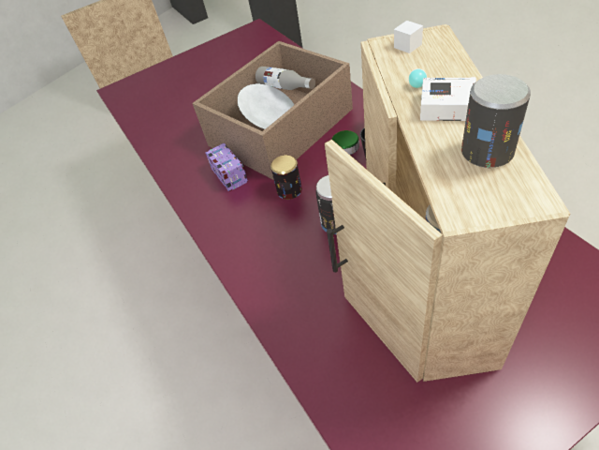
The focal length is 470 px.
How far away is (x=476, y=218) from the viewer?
621mm

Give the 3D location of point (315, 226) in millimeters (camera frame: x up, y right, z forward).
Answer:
(-4, 44, 1278)

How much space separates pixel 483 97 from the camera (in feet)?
1.990

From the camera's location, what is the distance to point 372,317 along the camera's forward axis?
1013 millimetres

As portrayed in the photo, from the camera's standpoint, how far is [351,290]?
1045mm

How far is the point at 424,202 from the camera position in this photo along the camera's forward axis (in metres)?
0.960

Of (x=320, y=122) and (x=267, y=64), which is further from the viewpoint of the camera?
(x=267, y=64)

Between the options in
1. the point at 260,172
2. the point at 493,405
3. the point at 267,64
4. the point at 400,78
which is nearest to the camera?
the point at 400,78

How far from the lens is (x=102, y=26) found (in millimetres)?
2517

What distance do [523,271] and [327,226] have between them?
23.64 inches

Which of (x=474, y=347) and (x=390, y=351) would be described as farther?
(x=390, y=351)

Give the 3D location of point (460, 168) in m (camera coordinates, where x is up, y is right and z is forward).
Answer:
(0.082, 0.233, 0.684)

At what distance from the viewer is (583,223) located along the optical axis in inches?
74.03

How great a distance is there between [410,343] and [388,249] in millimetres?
235

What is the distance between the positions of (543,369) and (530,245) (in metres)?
0.443

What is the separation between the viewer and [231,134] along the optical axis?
1.405m

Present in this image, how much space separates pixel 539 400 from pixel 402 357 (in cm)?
26.8

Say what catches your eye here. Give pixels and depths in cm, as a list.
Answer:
- can (286, 177): 128.6 cm
- plate (263, 104): 150.3 cm
- bottle (283, 79): 146.7 cm
- block (408, 37): 87.3 cm
